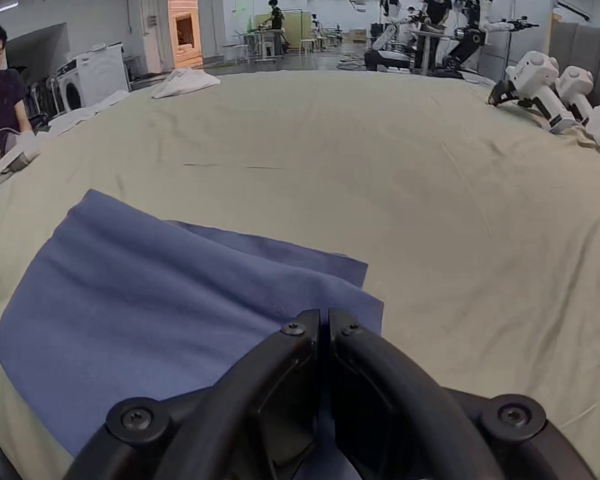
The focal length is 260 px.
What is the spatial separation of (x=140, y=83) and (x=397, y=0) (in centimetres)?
609.8

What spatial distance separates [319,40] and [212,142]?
6.763 meters

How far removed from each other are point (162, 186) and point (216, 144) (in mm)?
110

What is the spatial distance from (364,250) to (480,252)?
0.094 meters

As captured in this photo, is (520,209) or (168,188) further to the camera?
(168,188)

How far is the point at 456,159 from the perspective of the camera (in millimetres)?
276

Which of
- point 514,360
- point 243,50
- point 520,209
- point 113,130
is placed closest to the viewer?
point 514,360

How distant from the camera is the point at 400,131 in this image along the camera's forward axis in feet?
1.129

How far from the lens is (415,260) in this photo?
17.6 cm

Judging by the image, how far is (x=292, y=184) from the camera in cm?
25.6

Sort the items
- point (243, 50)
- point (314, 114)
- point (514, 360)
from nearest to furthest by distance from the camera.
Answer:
point (514, 360)
point (314, 114)
point (243, 50)

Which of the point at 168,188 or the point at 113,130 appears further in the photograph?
the point at 113,130

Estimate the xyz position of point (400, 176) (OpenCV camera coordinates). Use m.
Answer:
(0.106, -0.065, 0.254)

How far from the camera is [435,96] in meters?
0.517

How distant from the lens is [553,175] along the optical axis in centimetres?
23.7

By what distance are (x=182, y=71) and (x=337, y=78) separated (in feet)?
1.745

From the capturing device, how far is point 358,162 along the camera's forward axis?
0.281m

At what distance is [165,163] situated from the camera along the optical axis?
0.313m

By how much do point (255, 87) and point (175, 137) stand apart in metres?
0.358

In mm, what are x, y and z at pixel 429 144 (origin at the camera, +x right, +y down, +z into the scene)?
(176, -127, 308)

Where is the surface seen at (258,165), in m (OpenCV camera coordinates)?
(-0.049, -0.083, 0.288)

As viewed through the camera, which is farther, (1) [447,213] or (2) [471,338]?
(1) [447,213]

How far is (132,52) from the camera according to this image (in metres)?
4.909
